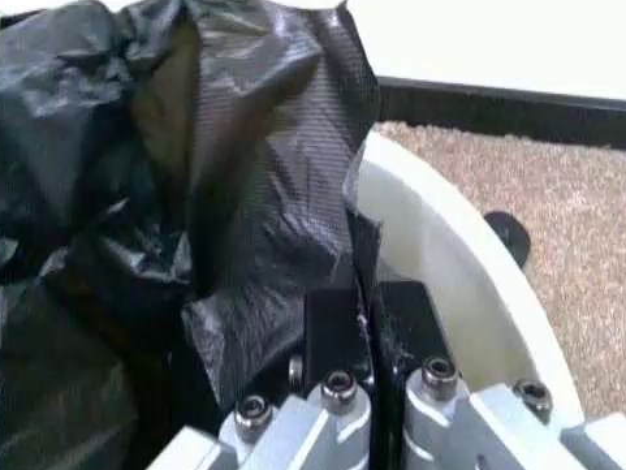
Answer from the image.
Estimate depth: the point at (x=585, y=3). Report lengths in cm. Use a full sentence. The scene depth at the point at (x=585, y=3) is 40.4 cm.
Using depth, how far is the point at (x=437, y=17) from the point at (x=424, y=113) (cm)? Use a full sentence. A straight line from the point at (x=437, y=17) to the point at (x=424, y=113) would be 10.1 cm long.
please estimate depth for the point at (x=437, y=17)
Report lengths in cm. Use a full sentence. The camera sees the point at (x=437, y=17) at a depth of 44.8 cm.
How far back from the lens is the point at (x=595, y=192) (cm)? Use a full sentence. The distance from the camera to the point at (x=595, y=192) is 47.5 cm.
